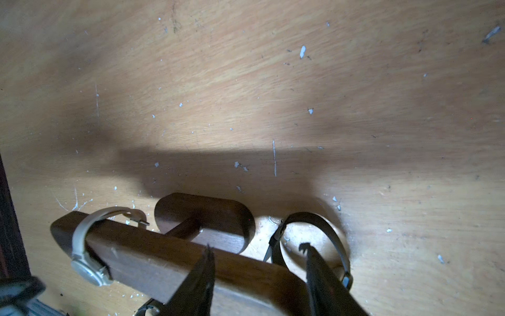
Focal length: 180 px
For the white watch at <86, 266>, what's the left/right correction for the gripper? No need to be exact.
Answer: Left by 14 cm
